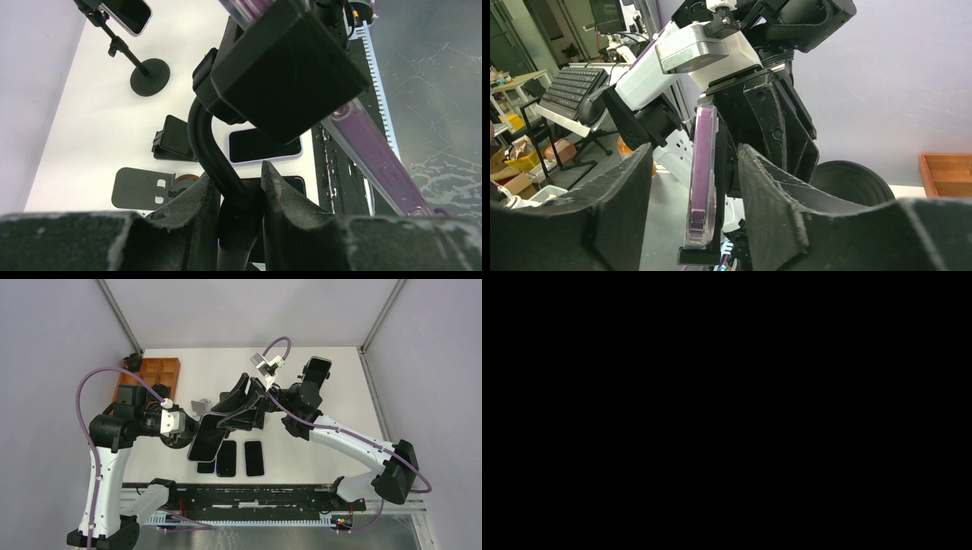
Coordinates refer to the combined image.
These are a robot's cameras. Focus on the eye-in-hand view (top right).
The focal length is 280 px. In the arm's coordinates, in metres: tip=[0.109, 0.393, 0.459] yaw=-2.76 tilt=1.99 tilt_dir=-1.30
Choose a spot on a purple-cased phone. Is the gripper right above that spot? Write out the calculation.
Purple-cased phone: at (704, 168)
Where the gripper would land: (695, 149)
Offset right in the picture ~ 0.002 m
Offset up in the picture ~ -0.007 m
Picture right, in the arm's axes = (cos(yaw), sin(yaw)) = (cos(-2.76), sin(-2.76)) = (-0.928, -0.372)
Picture up, in the arm's axes = (-sin(yaw), cos(yaw)) = (0.372, -0.928)
Move = offset right * picture right + offset up * picture up = 0.002 * (-0.928, -0.372) + (-0.007) * (0.372, -0.928) = (-0.004, 0.006) m
Target = tip + move = (0.109, 0.393) + (-0.004, 0.006) = (0.105, 0.399) m
Length of the move = sqrt((-0.004)**2 + 0.006**2) = 0.007 m
Lined up (within 0.02 m)? 0.007 < 0.02, so yes
